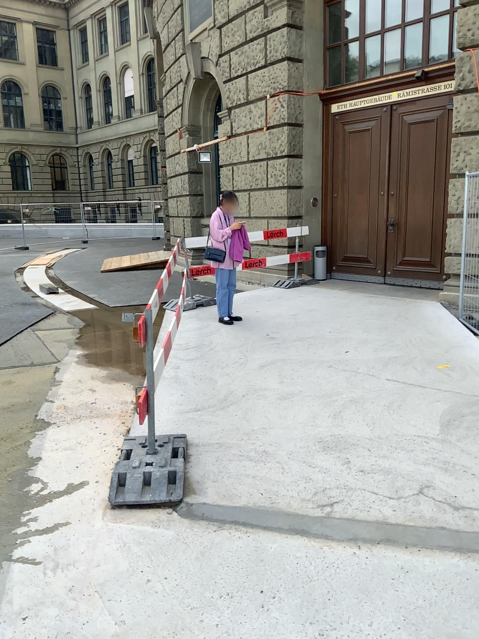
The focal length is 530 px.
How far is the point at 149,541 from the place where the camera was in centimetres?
255

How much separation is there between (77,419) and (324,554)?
2367 mm

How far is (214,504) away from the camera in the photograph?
2.84 meters

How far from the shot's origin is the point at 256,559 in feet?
7.97

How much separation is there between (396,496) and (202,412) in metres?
1.65

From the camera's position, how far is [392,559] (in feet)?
8.01

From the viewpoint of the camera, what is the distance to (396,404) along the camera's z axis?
13.4 ft

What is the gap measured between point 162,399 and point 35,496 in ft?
4.82

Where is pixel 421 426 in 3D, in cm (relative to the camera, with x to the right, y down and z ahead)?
(127, 77, 372)

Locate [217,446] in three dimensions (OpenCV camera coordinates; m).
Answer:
(-0.15, 0.85, 3.49)

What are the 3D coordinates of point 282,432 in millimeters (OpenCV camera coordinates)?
(288, 793, 3686)

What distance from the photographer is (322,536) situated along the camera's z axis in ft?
8.51

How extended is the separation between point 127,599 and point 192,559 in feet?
1.18

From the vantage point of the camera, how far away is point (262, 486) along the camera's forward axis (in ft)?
9.86

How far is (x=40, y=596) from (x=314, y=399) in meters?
2.53

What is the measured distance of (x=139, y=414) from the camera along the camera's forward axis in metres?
3.12

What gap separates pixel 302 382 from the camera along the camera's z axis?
4.59 meters
